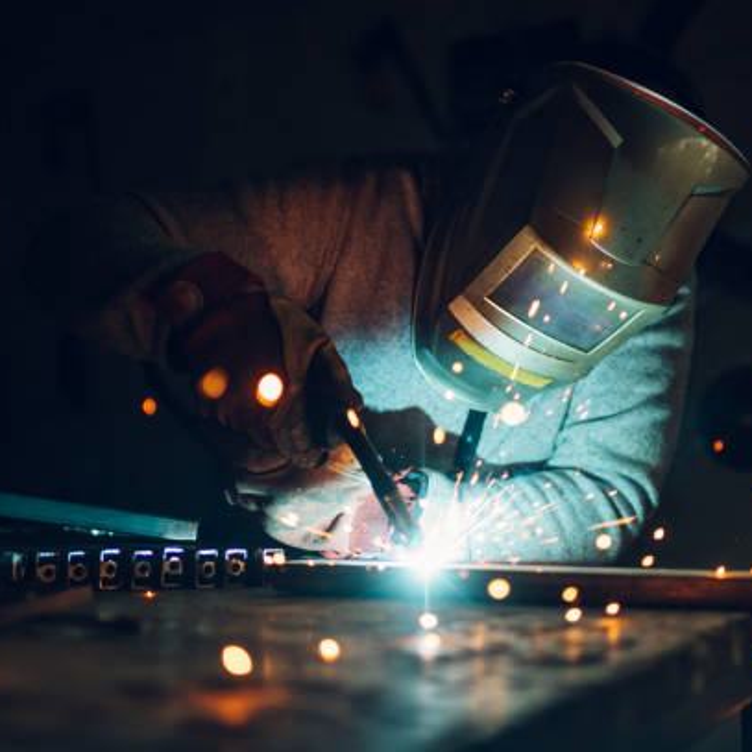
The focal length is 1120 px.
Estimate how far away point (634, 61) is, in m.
1.010
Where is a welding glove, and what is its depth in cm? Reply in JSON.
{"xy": [254, 368], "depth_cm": 92.4}
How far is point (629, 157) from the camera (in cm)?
94.3
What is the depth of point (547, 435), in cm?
152.1
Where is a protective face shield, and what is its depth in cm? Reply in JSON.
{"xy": [566, 237], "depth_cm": 94.9}
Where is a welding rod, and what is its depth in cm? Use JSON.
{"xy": [379, 479], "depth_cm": 98.6}
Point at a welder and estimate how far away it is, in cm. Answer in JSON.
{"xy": [435, 322], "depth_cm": 103.9}
